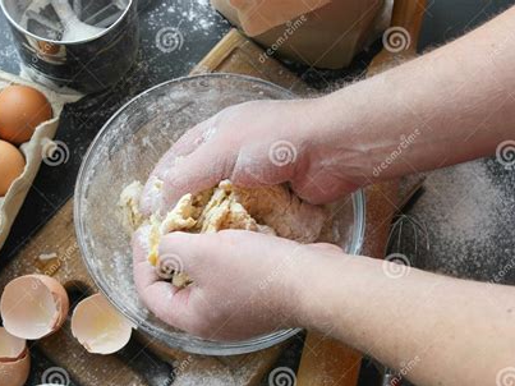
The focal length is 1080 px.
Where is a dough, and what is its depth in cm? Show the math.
Position in the image: (224, 216)
Endpoints: (124, 219), (323, 211)
Apparent span = √((323 - 124)² + (219 - 211)²) = 199 px
True span ≈ 13.9 cm
Distance from the camera = focal length · true span / apparent span = 1080 · 13.9 / 199 = 75.4 cm
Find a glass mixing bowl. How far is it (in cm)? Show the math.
Position in the image: (136, 164)
Endpoints: (161, 340), (176, 79)
Apparent span = √((176 - 161)² + (340 - 79)²) = 261 px
True span ≈ 19.7 cm
Distance from the camera = focal length · true span / apparent span = 1080 · 19.7 / 261 = 81.5 cm
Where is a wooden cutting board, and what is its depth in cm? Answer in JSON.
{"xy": [142, 352], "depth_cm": 82.0}
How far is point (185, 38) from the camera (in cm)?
88.7
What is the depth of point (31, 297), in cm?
80.7
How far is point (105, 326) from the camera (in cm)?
81.4
